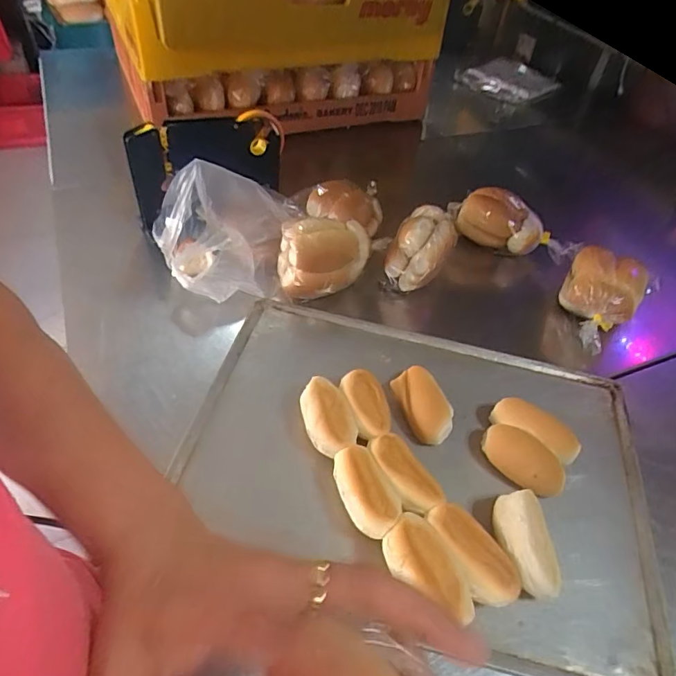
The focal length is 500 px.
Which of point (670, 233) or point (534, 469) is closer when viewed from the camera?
point (534, 469)

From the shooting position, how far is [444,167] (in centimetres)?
116.2

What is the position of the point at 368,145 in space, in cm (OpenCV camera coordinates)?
(6.1, -38.9, 100.5)

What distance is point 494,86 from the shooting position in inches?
46.27

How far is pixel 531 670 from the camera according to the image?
391mm

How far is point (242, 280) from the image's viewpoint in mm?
617

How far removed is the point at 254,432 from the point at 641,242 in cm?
95.1

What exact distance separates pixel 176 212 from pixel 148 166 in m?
0.094

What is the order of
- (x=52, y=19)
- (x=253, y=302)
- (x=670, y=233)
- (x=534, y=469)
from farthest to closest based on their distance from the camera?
(x=52, y=19)
(x=670, y=233)
(x=253, y=302)
(x=534, y=469)

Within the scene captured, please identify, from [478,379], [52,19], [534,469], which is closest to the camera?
[534,469]

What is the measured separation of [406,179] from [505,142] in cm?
25.0

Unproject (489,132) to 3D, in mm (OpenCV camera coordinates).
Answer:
(332, -450, 1088)

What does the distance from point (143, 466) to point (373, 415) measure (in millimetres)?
261

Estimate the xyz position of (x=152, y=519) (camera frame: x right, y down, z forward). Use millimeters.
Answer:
(-92, 90, 247)

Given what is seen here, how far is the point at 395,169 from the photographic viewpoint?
1.093m

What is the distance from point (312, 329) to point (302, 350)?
37 millimetres

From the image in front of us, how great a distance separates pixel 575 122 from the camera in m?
1.254

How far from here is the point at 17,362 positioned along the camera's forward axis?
0.269 meters

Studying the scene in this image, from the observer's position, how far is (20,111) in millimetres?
2090

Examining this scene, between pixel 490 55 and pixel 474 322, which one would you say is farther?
pixel 490 55

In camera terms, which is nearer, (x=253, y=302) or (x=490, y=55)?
(x=253, y=302)

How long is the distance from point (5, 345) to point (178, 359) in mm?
292

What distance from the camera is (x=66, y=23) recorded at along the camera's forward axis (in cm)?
177.7
